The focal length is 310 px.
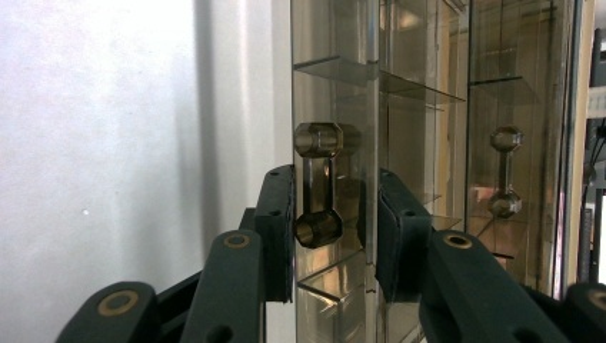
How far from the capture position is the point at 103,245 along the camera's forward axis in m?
0.094

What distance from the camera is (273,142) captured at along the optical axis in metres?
0.145

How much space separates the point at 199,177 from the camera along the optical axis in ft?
0.387

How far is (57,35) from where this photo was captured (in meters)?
0.084

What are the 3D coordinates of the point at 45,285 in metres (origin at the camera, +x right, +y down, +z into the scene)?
(-0.070, 0.031, 0.084)

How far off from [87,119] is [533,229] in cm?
15.9

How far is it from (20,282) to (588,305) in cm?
12.6

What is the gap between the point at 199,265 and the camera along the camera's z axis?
120 mm

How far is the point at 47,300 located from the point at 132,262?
0.073 feet

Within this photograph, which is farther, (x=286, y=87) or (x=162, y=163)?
(x=286, y=87)

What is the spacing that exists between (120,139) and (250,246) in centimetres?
6.1

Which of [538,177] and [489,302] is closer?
[489,302]

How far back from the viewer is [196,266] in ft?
0.389

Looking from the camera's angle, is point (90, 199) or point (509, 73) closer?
point (90, 199)

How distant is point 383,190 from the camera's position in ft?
0.287

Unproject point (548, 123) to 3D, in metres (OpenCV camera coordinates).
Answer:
(0.089, -0.017, 0.112)

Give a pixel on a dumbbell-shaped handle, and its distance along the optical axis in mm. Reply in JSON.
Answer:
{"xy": [319, 186], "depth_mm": 96}

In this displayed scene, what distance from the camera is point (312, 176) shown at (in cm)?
9.6
